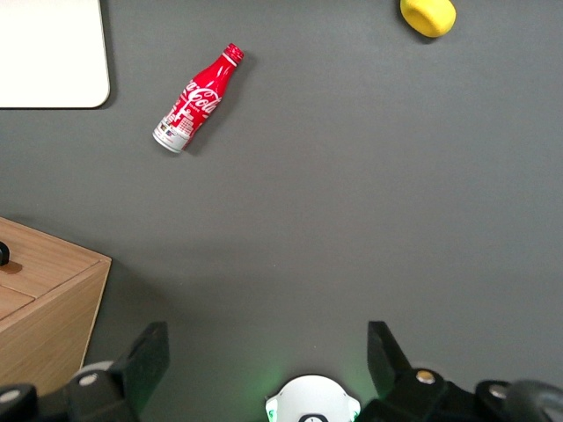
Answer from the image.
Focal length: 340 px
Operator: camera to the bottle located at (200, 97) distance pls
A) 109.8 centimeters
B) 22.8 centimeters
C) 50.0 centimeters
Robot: C
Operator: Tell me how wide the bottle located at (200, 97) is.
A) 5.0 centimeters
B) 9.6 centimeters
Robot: A
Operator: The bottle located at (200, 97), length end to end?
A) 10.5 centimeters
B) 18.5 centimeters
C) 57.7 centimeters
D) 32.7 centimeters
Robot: B
